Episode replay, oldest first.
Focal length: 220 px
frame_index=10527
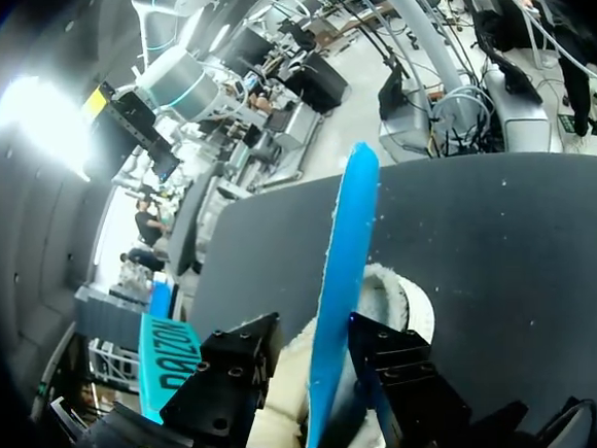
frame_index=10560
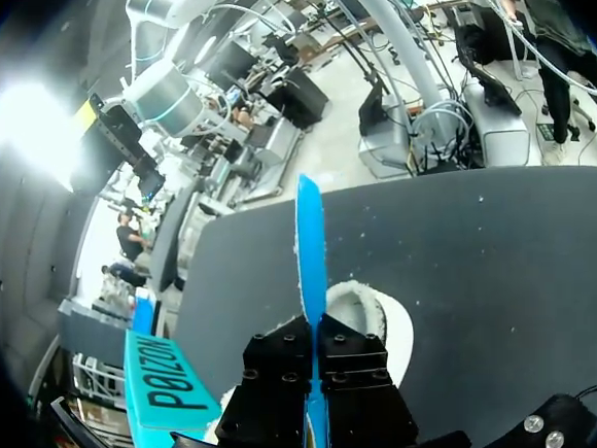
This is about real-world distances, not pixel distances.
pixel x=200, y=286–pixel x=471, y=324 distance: 0.52 meters.
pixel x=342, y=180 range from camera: 1.39 meters.
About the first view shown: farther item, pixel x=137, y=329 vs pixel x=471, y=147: Pixel x=137, y=329.
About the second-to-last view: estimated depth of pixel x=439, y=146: 0.75 meters.
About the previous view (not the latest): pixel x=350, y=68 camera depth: 2.12 meters.
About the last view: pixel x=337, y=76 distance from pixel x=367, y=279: 2.95 meters.
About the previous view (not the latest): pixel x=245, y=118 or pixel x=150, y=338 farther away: Pixel x=245, y=118.
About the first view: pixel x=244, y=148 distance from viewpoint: 3.08 meters.
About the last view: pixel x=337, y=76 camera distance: 2.34 meters.
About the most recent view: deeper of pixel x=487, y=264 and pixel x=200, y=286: Pixel x=200, y=286.
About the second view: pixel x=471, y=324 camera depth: 0.11 meters.
